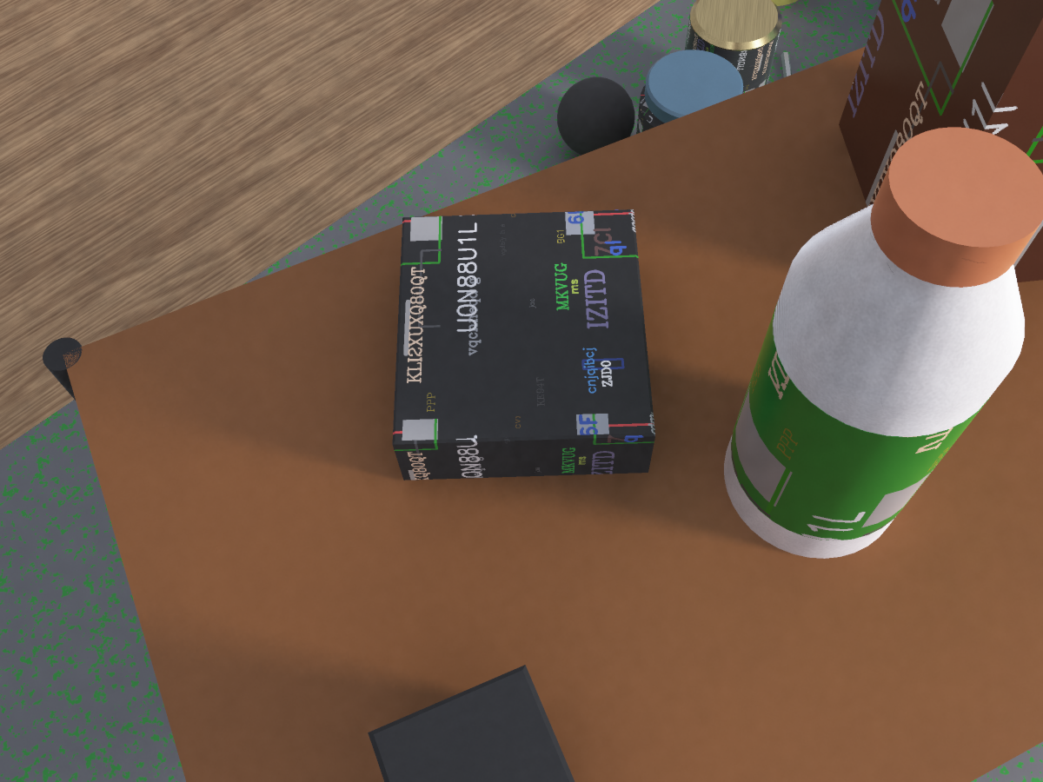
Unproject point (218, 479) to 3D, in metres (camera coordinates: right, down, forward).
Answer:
(-0.096, 0.028, 0.320)

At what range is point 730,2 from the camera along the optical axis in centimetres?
82.2

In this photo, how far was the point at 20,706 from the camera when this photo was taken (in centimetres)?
67.0

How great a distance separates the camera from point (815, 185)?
371mm

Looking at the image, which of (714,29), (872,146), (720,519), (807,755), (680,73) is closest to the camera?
(807,755)

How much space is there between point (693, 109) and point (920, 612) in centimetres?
52.3

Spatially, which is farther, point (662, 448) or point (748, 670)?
point (662, 448)

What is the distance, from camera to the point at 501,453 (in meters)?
0.301

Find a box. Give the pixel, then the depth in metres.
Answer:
(521,347), 0.309 metres

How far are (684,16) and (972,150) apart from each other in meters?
0.837

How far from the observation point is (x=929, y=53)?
0.304m

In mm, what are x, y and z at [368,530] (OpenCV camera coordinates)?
(-47, 43, 310)

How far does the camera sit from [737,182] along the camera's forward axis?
37.2 centimetres

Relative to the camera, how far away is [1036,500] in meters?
0.309

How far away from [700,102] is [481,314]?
0.490 m

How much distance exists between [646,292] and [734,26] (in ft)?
1.773

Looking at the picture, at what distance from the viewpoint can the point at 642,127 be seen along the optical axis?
2.546 ft

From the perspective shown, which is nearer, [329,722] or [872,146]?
[329,722]
